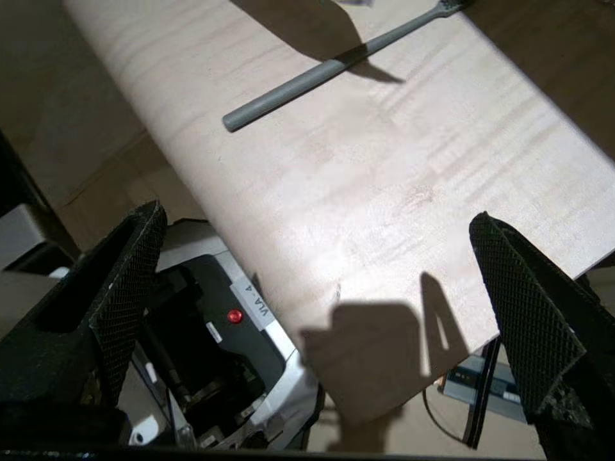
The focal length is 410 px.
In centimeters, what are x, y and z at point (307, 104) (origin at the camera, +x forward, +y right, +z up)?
(26.7, 0.0, 8.2)

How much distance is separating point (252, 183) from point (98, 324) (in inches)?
7.72

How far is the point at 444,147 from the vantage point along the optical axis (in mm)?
254

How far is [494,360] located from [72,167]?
3.823 feet

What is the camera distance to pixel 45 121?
115.8 cm

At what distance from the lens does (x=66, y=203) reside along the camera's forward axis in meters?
1.107

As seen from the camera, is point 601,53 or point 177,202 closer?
point 601,53

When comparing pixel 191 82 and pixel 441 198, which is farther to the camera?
pixel 191 82

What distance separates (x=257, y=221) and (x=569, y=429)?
0.665 ft

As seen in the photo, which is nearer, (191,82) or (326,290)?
(326,290)

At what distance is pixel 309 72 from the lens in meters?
0.264

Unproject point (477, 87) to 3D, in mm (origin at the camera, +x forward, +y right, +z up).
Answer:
(258, 104, 88)

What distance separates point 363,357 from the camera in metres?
0.238

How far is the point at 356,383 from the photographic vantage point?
237 mm

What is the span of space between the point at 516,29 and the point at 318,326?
0.220 m

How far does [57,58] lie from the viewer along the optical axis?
3.898ft

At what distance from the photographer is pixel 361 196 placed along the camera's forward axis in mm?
253
